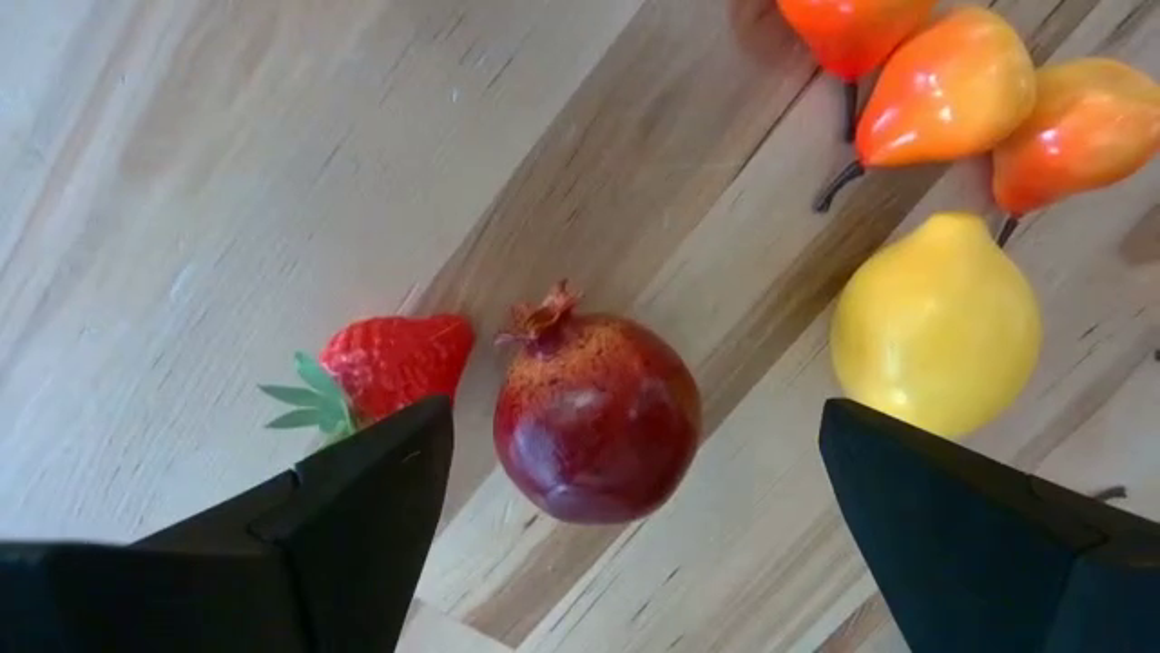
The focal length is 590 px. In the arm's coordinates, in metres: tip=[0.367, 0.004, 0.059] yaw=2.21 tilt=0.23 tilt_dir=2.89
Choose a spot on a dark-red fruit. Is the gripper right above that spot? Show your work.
Dark-red fruit: at (595, 416)
Spot straight below the gripper: (626, 418)
Offset right in the picture: about -0.006 m
Offset up in the picture: about 0.001 m
Picture right, in the arm's axes = (cos(yaw), sin(yaw)) = (cos(2.21), sin(2.21)) = (-0.597, 0.803)
Picture up, in the arm's axes = (-sin(yaw), cos(yaw)) = (-0.803, -0.597)
Move = offset right * picture right + offset up * picture up = -0.006 * (-0.597, 0.803) + 0.001 * (-0.803, -0.597) = (0.003, -0.005) m
New position = tip + move = (0.367, 0.004) + (0.003, -0.005) = (0.370, -0.001) m
Distance to move = sqrt(0.003^2 + (-0.005)^2) = 0.006 m
Lined up (within 0.02 m)? 0.006 < 0.02, so yes
